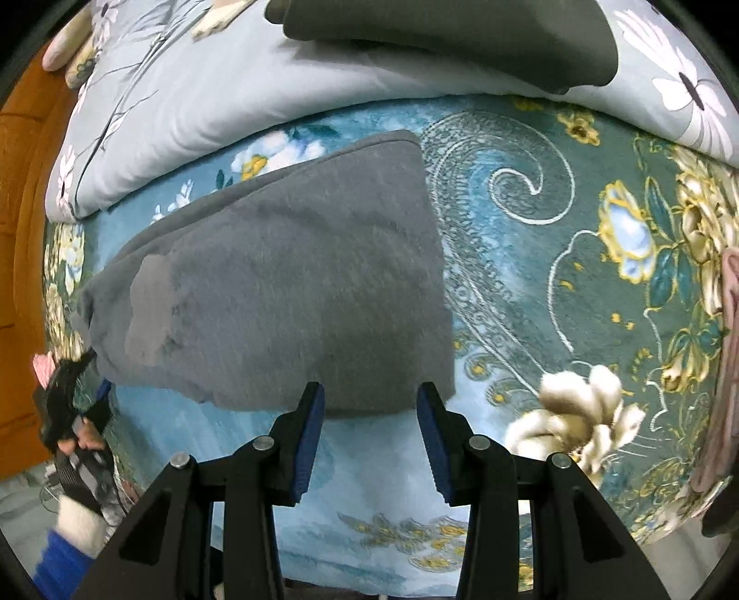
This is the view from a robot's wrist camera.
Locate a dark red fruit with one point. not in this picture
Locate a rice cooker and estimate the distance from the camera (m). not in this picture
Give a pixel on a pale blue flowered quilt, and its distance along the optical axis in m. column 194, row 106, 0.176 metres
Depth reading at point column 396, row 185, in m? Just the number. 0.182
